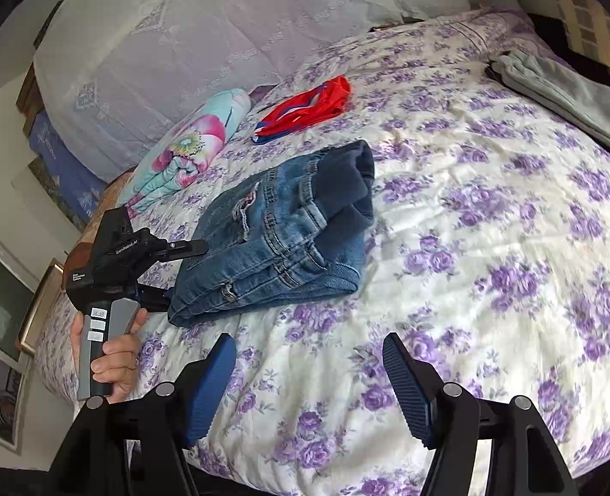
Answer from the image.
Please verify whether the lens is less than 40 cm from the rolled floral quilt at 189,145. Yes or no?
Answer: no
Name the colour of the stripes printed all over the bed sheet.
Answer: It has purple flowers, not stripes.
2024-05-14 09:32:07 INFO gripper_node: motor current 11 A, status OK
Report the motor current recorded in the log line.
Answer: The recorded motor current is 11 A.
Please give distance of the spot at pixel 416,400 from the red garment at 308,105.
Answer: 62.7 cm
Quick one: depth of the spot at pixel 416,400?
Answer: 7.0 cm
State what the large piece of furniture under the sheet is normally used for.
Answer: Sleeping or resting
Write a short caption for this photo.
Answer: Handheld gripper holding folded clothing on a bed
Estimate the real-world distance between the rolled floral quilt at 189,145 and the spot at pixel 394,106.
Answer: 46.8 cm
